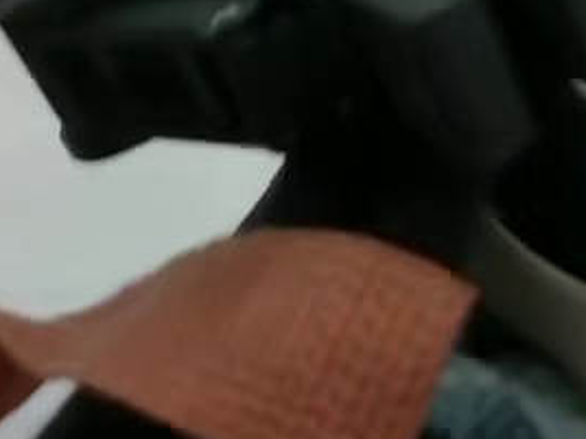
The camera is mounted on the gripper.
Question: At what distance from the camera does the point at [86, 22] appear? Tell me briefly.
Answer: Estimated at 16.6 cm.

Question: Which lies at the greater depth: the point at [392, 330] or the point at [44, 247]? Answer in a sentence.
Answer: That's the point at [44, 247].

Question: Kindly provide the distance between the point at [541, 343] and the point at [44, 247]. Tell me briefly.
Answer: approx 37.6 cm

